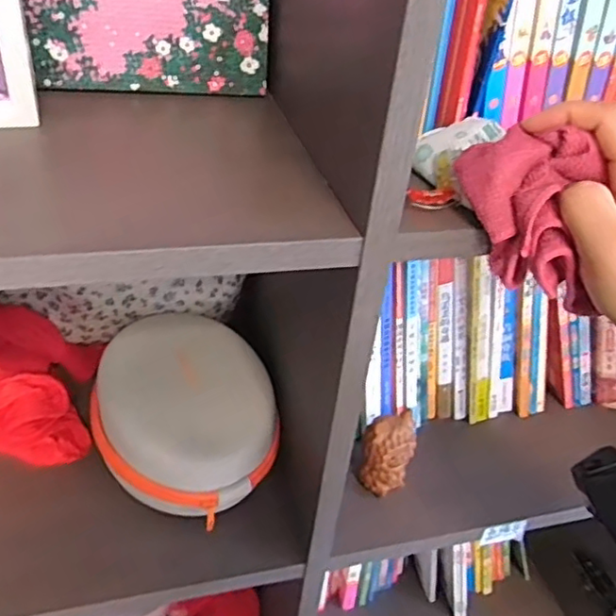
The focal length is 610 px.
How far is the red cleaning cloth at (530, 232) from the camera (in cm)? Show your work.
Edges: (571, 127), (571, 312)
Actual size ≈ 9.8 cm
Apparent size = 312 - 127 = 185 px
Distance from the camera = focal length * actual size / apparent size = 610 * 9.8 / 185 = 32.3 cm
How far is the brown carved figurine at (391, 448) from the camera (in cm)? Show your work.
Edges: (392, 415), (380, 497)
Actual size ≈ 7.1 cm
Apparent size = sqrt((392 - 380)^2 + (497 - 415)^2) = 83 px
Distance from the camera = focal length * actual size / apparent size = 610 * 7.1 / 83 = 52.2 cm
